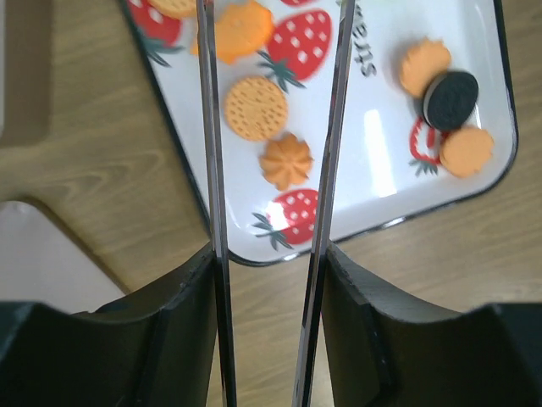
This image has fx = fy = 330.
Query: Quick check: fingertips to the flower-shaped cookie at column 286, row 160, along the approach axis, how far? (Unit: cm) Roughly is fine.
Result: About 11 cm.
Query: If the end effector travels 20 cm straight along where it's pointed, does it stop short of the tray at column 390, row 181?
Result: No.
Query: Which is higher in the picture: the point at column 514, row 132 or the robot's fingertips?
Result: The point at column 514, row 132.
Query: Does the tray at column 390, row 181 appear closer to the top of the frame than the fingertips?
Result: Yes.
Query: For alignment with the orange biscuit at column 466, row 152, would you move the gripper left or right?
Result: Right.
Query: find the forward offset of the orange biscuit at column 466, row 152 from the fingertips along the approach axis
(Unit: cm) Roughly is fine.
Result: About 12 cm.
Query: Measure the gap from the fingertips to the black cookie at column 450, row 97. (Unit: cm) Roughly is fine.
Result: About 20 cm.
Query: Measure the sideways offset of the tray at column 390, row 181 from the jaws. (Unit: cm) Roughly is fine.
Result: Right: 10 cm.
